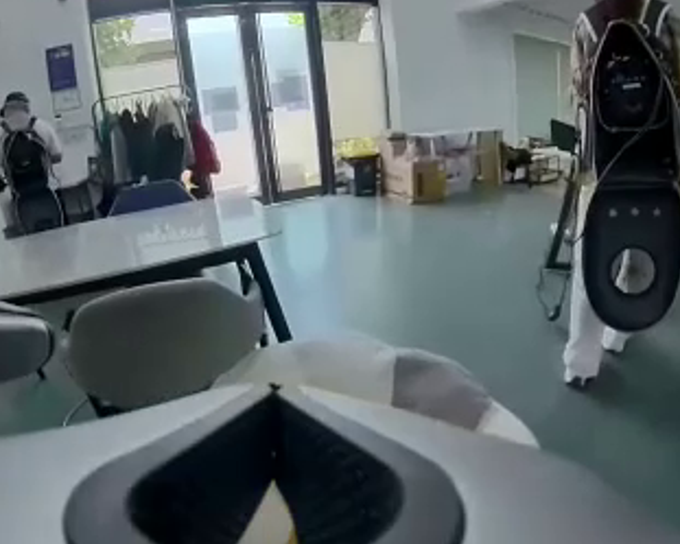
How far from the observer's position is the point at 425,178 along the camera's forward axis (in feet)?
11.310

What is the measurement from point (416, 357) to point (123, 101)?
3.398 metres

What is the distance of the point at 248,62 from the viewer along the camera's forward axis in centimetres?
302.9

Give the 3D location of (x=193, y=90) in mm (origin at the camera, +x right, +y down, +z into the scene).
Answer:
(-1510, -1911, 2907)

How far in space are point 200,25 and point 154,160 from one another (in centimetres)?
169.0

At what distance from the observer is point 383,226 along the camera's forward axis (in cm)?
292.8

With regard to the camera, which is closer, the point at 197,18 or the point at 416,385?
the point at 416,385

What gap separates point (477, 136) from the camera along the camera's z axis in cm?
396.1

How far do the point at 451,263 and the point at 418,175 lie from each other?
1.529 meters

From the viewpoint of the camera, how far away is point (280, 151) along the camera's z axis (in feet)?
11.839

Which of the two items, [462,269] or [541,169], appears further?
[541,169]

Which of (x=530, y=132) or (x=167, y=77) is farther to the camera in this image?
(x=530, y=132)

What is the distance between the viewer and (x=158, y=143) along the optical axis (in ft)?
7.692

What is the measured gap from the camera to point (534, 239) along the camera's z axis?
2480 mm

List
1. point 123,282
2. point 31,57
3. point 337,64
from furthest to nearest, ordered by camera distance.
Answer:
point 337,64, point 31,57, point 123,282

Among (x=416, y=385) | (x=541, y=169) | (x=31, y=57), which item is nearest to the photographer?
(x=416, y=385)

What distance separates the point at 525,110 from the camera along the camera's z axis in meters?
4.639

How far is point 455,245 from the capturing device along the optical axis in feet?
8.086

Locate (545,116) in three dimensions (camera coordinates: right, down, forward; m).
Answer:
(3.548, -2.454, 4.858)

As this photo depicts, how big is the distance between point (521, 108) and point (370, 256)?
419.6cm

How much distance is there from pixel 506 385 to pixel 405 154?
9.436ft

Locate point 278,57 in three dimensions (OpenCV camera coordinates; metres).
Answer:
(-0.623, -2.399, 3.171)

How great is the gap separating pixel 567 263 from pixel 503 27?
4154 mm
